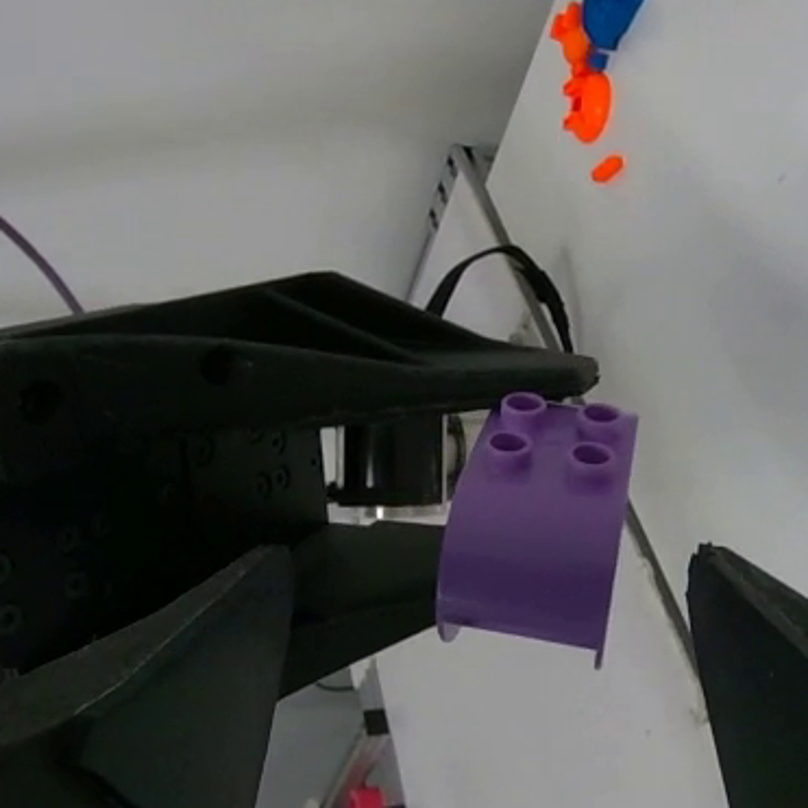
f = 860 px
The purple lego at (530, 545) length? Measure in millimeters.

around 47 mm

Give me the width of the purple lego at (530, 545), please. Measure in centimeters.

It's about 3.1 cm across.

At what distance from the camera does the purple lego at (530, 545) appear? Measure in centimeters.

Roughly 15.4 cm.

